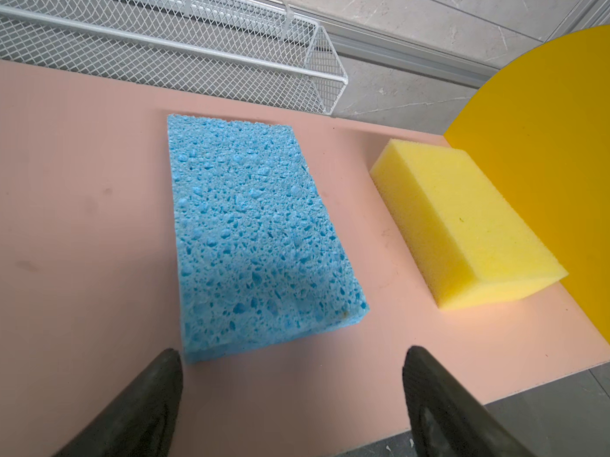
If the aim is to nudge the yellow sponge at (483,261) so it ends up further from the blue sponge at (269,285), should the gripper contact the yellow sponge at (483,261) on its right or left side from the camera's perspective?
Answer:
Left
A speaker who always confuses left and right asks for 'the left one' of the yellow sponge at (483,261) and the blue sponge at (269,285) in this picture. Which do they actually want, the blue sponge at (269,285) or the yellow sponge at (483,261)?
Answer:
The yellow sponge
